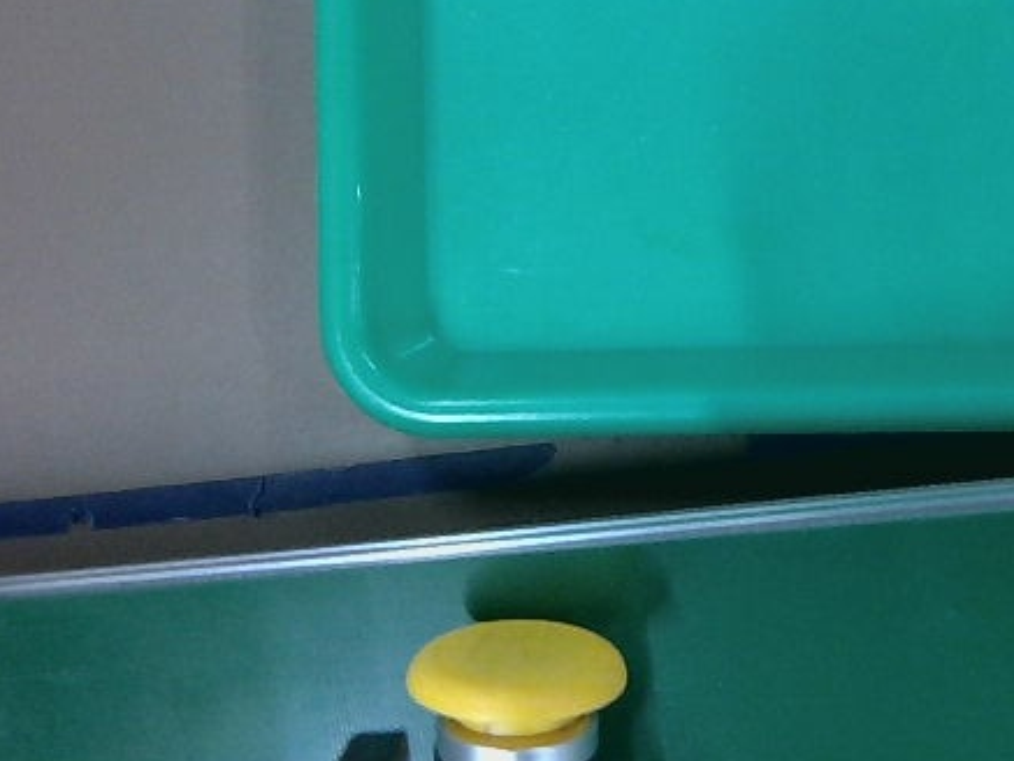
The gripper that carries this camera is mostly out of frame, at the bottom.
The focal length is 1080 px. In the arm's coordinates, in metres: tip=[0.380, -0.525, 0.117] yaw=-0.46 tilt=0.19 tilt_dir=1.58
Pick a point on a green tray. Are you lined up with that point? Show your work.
Green tray: at (769, 114)
Spot straight below the gripper: (737, 668)
Offset right in the image ≈ 0.011 m
Offset up in the image ≈ 0.127 m
Image right, in the arm's axes = (cos(yaw), sin(yaw)) = (cos(-0.46), sin(-0.46)) = (0.896, -0.444)
Image up, in the arm's axes = (-sin(yaw), cos(yaw)) = (0.444, 0.896)
Move = offset right × image right + offset up × image up = 0.011 × (0.896, -0.444) + 0.127 × (0.444, 0.896) = (0.066, 0.109) m
New position = tip + move = (0.380, -0.525) + (0.066, 0.109) = (0.446, -0.416) m
Length of the move = √(0.066² + 0.109²) = 0.127 m
Lined up (within 0.02 m)? 0.127 ≥ 0.02, so no
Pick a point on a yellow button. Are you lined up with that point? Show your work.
Yellow button: at (511, 678)
Spot straight below the gripper: (737, 668)
Offset right in the image ≈ -0.042 m
Offset up in the image ≈ 0.001 m
Image right, in the arm's axes = (cos(yaw), sin(yaw)) = (cos(-0.46), sin(-0.46)) = (0.896, -0.444)
Image up, in the arm's axes = (-sin(yaw), cos(yaw)) = (0.444, 0.896)
Move = offset right × image right + offset up × image up = -0.042 × (0.896, -0.444) + 0.001 × (0.444, 0.896) = (-0.037, 0.020) m
New position = tip + move = (0.380, -0.525) + (-0.037, 0.020) = (0.343, -0.505) m
Length of the move = √((-0.037)² + 0.020²) = 0.042 m
Lined up (within 0.02 m)? 0.042 ≥ 0.02, so no
